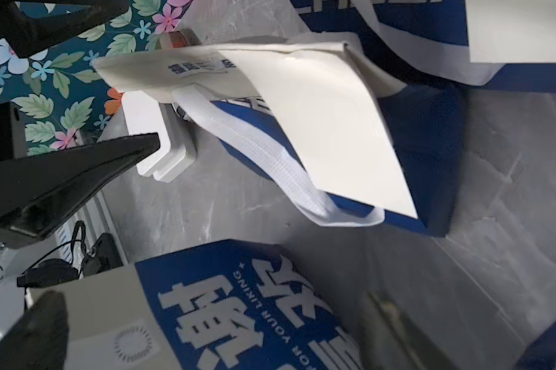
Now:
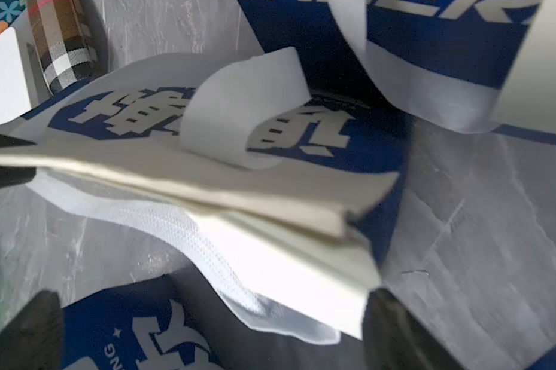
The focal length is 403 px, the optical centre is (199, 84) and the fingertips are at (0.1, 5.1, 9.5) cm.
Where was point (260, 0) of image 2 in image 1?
[314, 14]
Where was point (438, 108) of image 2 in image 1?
[460, 70]
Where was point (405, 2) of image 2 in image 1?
out of view
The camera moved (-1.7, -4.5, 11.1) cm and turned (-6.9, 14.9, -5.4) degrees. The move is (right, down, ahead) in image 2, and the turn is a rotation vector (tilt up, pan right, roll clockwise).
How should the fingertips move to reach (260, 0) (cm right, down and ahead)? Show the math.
Same point in image 1: (314, 14)
Lens distortion: small
Without the rotation = (314, 14) rotated by (6.9, -14.9, 5.4) degrees = (216, -27)
Disparity in x = 216 - 260 = -44 px
Pixels from centre = 216 - 199 = 17 px
Depth = (focal length × move right - pixels from centre × move ahead) / disparity = (403 × (-1.7) - 17 × 11.1) / (-44) = (-685.1 - 188.7) / (-44) = -873.8 / (-44) = 19.9 cm
Right of the camera ≈ 3.0 cm
Down from the camera ≈ -3.8 cm
From the fingertips = (right, down, depth) - fingertips = (3.0, -3.8, 19.9) - (0.1, 5.1, 9.5) = (2.9, -8.9, 10.4) cm
Would the fingertips close on that exact spot? no
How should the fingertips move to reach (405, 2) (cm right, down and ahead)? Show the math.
Same point in image 1: out of view, so can't triangulate
Depth ≈ 16.0 cm
Right of the camera ≈ 8.1 cm
Down from the camera ≈ -3.0 cm
From the fingertips = (right, down, depth) - fingertips = (8.1, -3.0, 16.0) - (0.1, 5.1, 9.5) = (8.0, -8.1, 6.5) cm
Would the fingertips close on that exact spot? no
